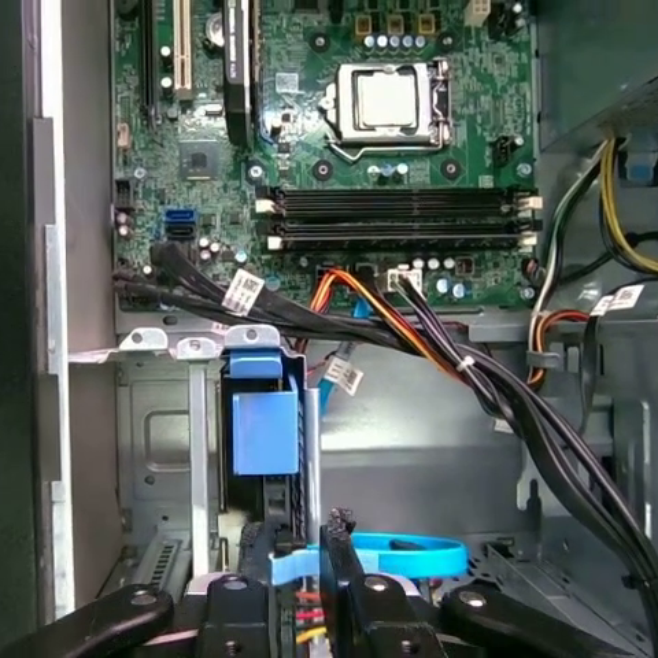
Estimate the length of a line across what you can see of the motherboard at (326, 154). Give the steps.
True size ≈ 24.4 cm
Opposite edges: (114, 154), (533, 154)
Apparent size = 533 - 114 = 419 px
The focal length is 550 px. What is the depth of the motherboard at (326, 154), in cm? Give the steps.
Distance = focal length × true size / apparent size = 550 × 24.4 / 419 = 32.0 cm
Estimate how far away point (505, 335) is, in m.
0.32
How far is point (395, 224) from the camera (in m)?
0.31
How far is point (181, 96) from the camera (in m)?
0.31
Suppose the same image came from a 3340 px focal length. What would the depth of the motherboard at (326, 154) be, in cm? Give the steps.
Distance = focal length × true size / apparent size = 3340 × 24.4 / 419 = 194.5 cm
